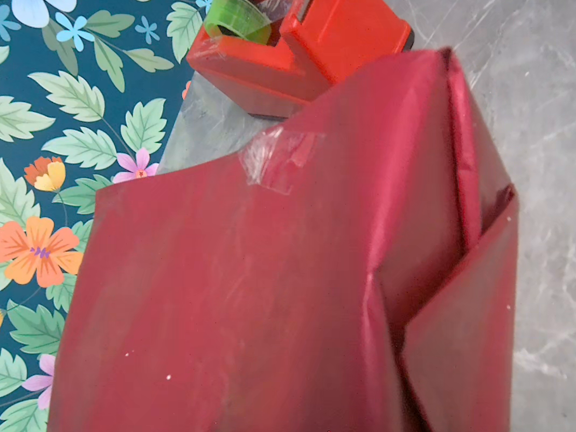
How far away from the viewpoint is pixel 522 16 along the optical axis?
16.2 cm

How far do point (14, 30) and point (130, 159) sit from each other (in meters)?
0.157

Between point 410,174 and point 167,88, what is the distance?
517mm

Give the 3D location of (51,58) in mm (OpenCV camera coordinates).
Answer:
(-259, -162, 465)

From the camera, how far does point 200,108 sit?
44.5 cm

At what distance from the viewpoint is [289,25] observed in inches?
7.05

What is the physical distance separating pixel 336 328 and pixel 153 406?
8.6cm

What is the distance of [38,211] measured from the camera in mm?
449

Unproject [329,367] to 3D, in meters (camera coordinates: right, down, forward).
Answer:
(0.008, 0.028, 0.068)

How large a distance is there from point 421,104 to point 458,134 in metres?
0.014

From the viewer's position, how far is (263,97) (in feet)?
0.870

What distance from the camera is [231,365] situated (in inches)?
3.99

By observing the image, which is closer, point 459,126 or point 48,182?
point 459,126

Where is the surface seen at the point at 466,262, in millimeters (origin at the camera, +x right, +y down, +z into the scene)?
(44, 11, 83)

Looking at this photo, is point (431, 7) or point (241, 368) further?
point (431, 7)

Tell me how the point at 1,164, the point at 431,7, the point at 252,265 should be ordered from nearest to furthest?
the point at 252,265
the point at 431,7
the point at 1,164

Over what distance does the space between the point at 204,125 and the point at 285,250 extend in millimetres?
345

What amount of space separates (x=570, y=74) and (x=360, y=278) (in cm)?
13.6

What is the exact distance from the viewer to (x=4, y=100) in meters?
0.440

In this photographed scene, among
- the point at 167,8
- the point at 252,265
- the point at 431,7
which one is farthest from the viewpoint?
the point at 167,8

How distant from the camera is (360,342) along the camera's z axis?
0.207 ft

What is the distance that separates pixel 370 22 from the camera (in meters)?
0.194

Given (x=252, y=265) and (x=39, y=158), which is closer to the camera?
(x=252, y=265)
